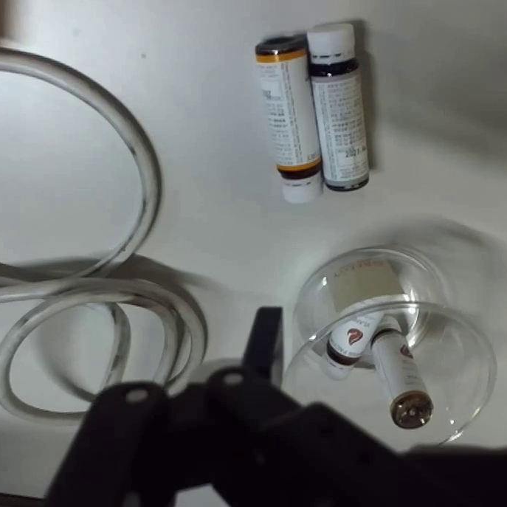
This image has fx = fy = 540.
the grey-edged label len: 5.4 centimeters
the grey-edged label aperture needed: 2.4 centimeters
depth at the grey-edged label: 26.4 centimeters
